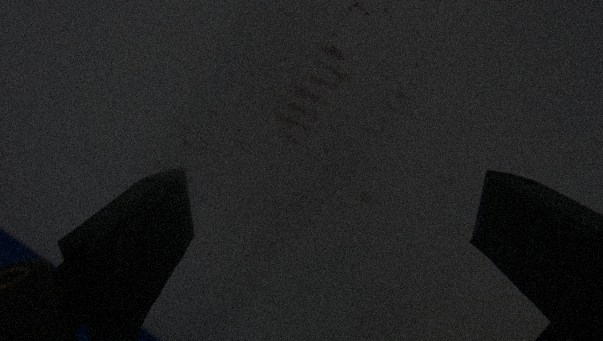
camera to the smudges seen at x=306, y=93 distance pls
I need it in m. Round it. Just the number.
0.22
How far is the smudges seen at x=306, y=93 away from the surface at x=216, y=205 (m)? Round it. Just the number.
0.10
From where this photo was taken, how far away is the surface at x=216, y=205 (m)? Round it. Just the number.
0.23
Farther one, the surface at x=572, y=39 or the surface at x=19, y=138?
surface at x=19, y=138
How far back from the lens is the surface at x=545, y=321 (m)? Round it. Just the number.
0.22
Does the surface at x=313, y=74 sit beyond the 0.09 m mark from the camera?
yes
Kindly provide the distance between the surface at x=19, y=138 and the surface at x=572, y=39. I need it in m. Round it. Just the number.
0.40
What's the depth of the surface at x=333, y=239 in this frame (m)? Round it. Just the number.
0.22
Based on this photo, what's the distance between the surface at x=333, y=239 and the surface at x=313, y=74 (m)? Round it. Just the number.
0.12
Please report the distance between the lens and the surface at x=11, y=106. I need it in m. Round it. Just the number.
0.24
